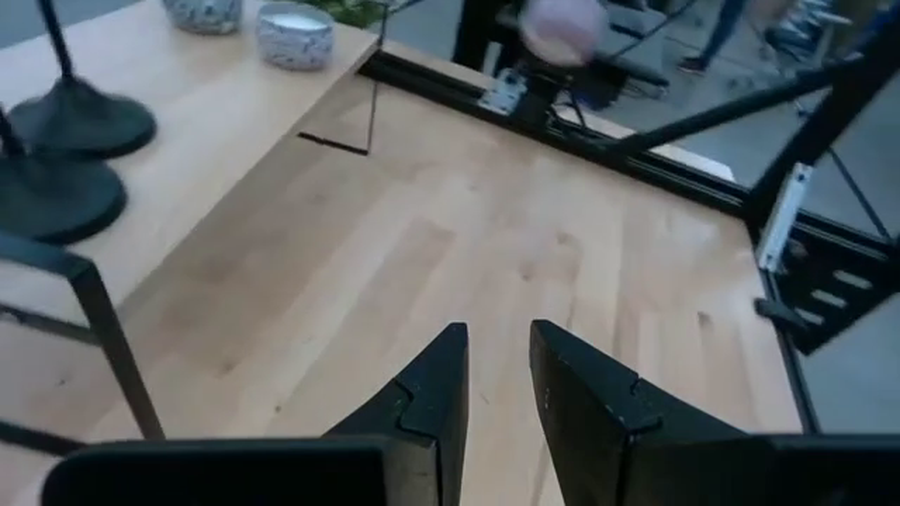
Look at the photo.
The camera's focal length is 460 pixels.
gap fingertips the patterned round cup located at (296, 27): 34 cm.
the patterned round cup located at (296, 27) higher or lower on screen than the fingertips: Higher.
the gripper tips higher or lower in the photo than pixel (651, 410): Higher.
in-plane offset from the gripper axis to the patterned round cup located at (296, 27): Left: 13 cm, up: 10 cm.
